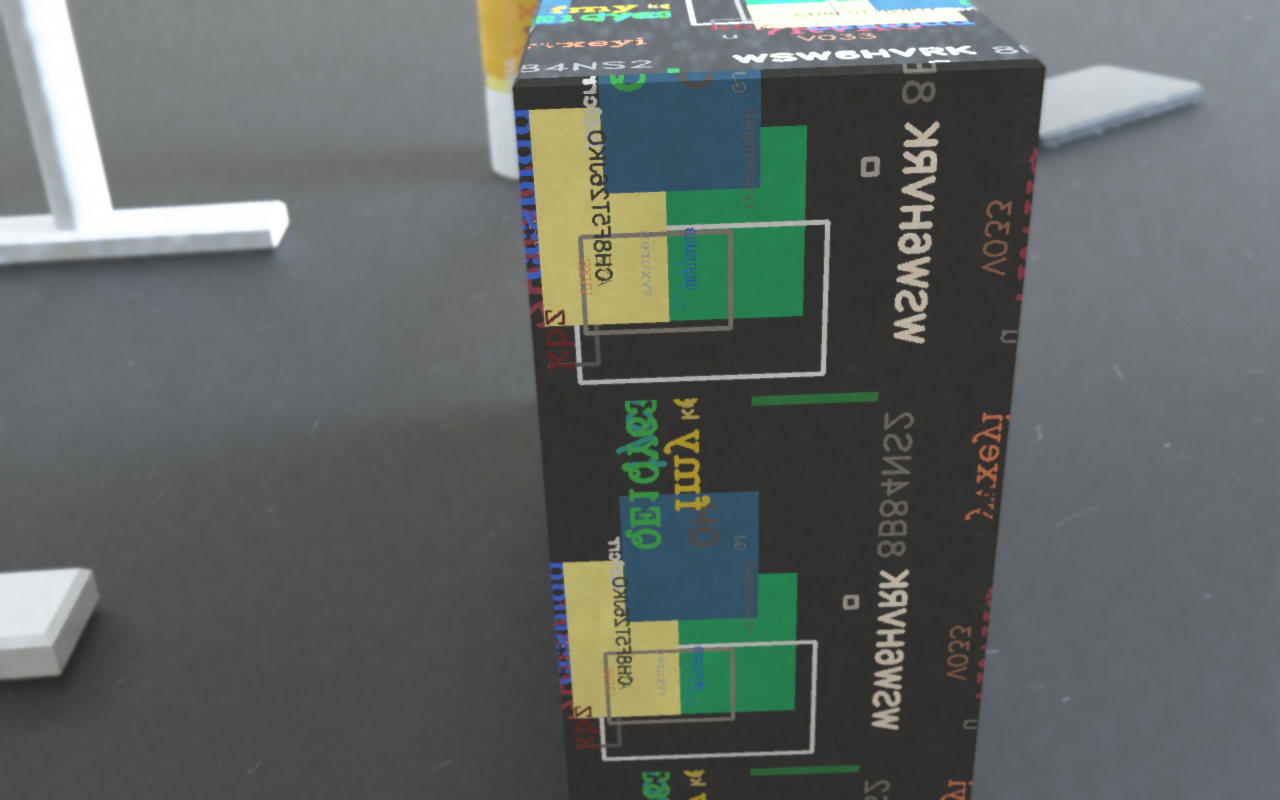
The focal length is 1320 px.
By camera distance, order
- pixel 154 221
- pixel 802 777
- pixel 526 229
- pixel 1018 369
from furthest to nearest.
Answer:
pixel 154 221 > pixel 1018 369 > pixel 802 777 > pixel 526 229

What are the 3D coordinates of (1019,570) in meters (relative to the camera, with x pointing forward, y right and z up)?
(0.327, 0.094, -0.042)

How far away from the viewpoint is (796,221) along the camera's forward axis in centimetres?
15.7

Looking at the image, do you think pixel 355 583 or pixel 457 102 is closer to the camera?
pixel 355 583

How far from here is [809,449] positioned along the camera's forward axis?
0.172 meters

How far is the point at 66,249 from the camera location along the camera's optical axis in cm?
54.2

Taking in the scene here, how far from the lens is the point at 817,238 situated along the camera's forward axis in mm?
158

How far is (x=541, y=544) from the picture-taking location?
345mm

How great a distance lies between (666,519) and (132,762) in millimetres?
160

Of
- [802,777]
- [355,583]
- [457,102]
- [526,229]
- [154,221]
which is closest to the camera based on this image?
[526,229]

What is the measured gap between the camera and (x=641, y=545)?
0.178 metres

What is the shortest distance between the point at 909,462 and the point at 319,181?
1.675 feet

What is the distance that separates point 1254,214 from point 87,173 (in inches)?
18.83

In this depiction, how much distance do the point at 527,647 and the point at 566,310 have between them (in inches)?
6.31

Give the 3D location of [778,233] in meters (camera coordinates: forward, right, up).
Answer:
(0.158, 0.017, 0.020)

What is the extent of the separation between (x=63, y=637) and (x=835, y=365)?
8.53 inches

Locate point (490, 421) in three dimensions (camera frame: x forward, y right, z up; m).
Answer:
(0.407, -0.046, -0.007)

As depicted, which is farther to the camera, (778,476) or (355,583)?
(355,583)

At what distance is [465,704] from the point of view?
289mm

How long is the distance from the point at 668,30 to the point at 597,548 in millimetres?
69

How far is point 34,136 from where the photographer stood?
528 millimetres

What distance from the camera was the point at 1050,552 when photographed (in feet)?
1.093
